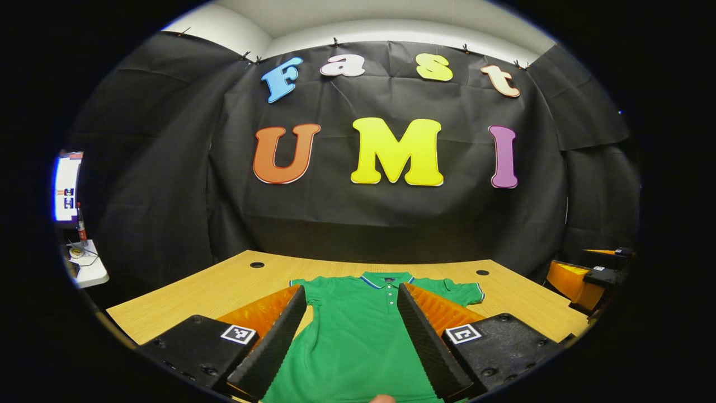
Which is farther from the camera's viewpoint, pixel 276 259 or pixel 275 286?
pixel 276 259

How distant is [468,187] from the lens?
620 millimetres

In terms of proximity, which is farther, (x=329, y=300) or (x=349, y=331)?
(x=329, y=300)

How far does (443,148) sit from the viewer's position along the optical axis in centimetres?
63.0

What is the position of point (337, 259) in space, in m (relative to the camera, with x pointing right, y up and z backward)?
(-0.073, -0.246, -0.671)

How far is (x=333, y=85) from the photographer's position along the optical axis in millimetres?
653

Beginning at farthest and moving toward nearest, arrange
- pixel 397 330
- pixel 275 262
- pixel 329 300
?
pixel 275 262 → pixel 329 300 → pixel 397 330

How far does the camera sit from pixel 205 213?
24.93 inches

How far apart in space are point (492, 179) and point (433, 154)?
0.953 ft

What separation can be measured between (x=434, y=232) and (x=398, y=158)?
1.157ft

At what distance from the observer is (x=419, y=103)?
0.628m

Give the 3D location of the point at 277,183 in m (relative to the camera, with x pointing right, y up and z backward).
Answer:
(-0.321, 0.096, -0.674)

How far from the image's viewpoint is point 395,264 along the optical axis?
0.641 metres

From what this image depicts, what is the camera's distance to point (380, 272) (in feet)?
1.866

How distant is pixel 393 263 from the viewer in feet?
2.162

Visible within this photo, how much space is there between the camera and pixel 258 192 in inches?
26.58

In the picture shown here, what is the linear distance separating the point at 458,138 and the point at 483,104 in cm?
32.9

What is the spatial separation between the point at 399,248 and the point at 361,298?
0.304 meters

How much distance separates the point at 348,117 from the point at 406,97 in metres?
0.285

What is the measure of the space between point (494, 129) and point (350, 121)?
2.124ft

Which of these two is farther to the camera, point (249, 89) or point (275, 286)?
point (249, 89)

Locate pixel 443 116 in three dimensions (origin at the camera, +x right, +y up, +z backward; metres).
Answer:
(0.379, 0.436, -0.624)

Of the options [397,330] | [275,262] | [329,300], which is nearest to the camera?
[397,330]
